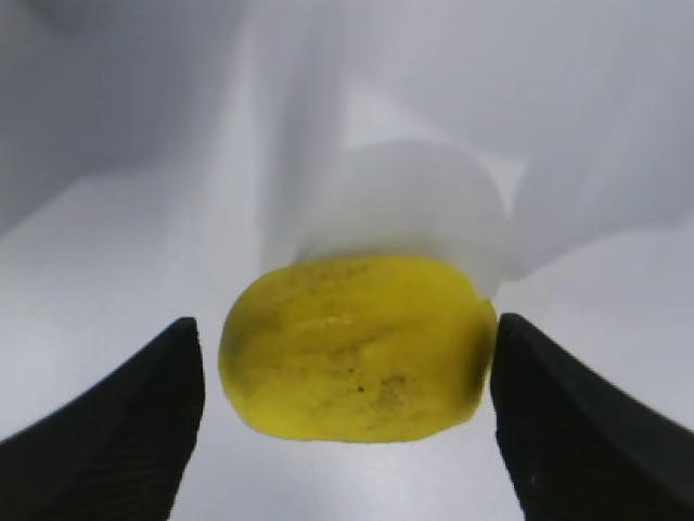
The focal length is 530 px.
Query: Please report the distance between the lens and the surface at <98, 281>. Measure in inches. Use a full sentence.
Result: The surface at <98, 281> appears at a camera distance of 7.2 in.
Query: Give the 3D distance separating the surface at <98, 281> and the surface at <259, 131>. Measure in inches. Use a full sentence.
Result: The actual distance between the surface at <98, 281> and the surface at <259, 131> is close to 3.1 in.
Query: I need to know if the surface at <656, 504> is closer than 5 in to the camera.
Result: Yes.
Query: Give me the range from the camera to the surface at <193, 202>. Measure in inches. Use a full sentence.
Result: The image puts the surface at <193, 202> at a depth of 6.7 in.
